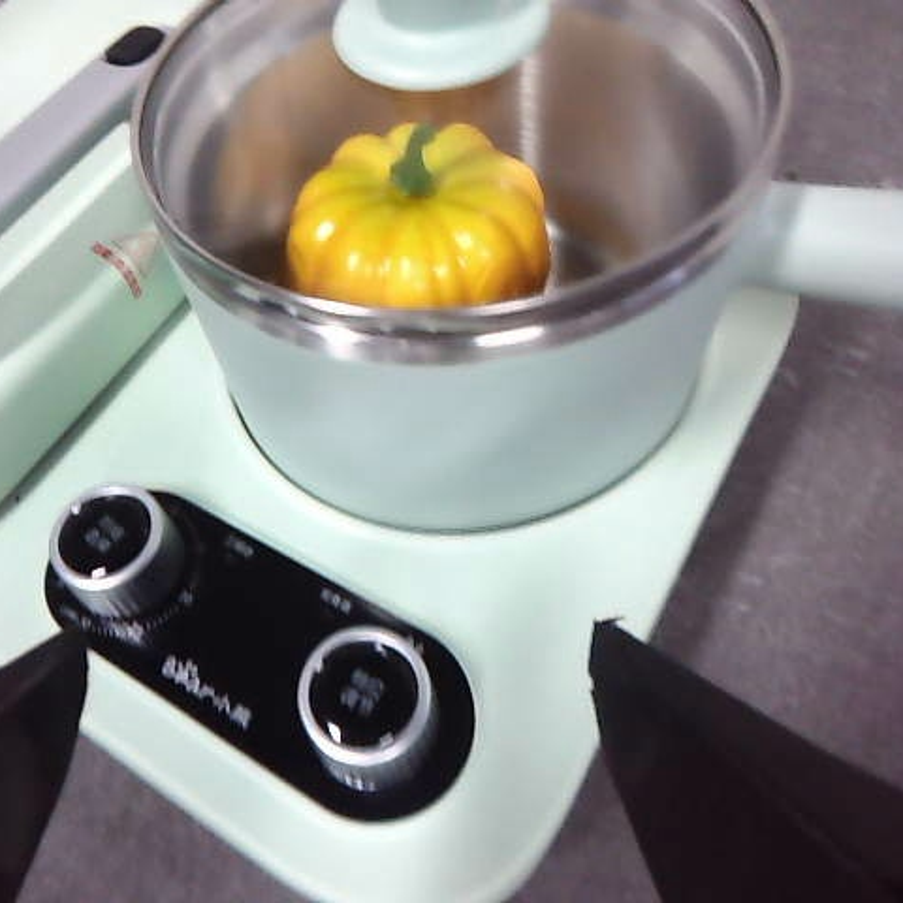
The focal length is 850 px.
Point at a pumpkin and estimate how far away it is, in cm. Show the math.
Position in the image: (420, 215)
Endpoints: (292, 215), (544, 215)
Apparent size = 544 - 292 = 252 px
Real size ≈ 7.3 cm
Distance from the camera = focal length × real size / apparent size = 850 × 7.3 / 252 = 24.6 cm
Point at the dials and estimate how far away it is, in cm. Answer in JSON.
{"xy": [335, 649], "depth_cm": 20.8}
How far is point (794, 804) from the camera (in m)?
0.075
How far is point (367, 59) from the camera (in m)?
0.193
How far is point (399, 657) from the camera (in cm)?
20.5
